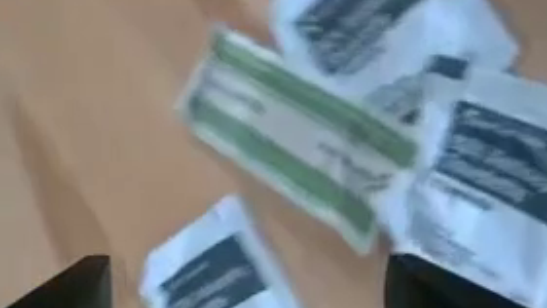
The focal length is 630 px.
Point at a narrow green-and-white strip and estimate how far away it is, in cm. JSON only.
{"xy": [300, 137], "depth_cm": 17.7}
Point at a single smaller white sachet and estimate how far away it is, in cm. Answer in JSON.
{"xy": [226, 305], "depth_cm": 19.5}
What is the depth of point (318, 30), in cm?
17.6
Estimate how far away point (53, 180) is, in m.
0.250
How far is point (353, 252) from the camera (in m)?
0.172
